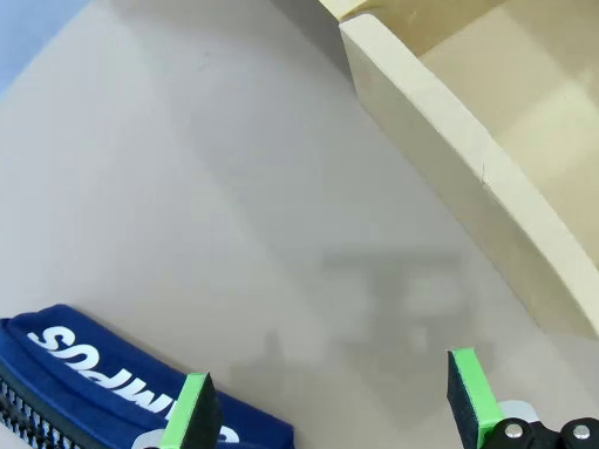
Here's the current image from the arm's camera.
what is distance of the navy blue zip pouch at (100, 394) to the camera About 18.8 cm
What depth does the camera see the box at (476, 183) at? About 17.0 cm
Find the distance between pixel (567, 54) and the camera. About 24.0 cm
